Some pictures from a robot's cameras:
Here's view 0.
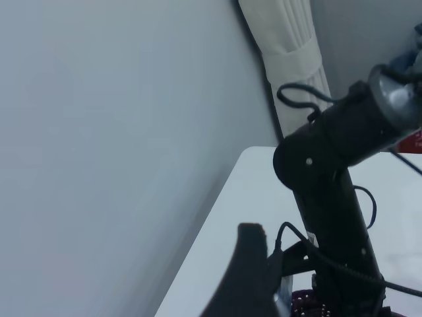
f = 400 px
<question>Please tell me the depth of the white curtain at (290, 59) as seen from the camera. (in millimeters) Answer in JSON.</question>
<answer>{"estimate_mm": 1335}</answer>
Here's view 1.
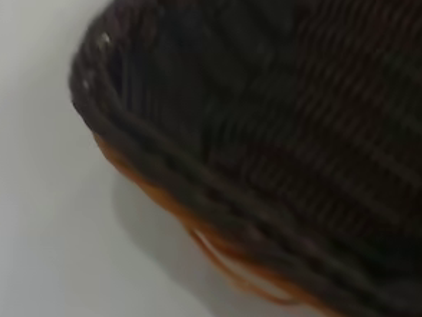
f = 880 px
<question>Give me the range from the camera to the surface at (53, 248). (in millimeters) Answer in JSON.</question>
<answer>{"estimate_mm": 468}</answer>
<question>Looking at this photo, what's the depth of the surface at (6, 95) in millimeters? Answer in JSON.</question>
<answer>{"estimate_mm": 504}</answer>
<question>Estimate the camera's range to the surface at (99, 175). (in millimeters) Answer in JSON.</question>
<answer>{"estimate_mm": 477}</answer>
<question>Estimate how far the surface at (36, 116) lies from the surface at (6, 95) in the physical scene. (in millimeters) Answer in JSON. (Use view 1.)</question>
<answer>{"estimate_mm": 22}</answer>
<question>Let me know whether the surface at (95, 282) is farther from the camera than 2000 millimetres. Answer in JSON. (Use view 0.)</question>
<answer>{"estimate": false}</answer>
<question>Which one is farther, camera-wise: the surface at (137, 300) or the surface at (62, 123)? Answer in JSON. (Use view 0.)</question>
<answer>{"estimate": "surface at (137, 300)"}</answer>
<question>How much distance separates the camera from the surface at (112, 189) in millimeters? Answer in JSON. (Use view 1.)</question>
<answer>{"estimate_mm": 473}</answer>
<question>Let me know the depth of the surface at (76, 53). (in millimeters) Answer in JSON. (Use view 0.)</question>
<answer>{"estimate_mm": 660}</answer>
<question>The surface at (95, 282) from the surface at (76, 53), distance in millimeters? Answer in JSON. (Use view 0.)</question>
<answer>{"estimate_mm": 395}</answer>
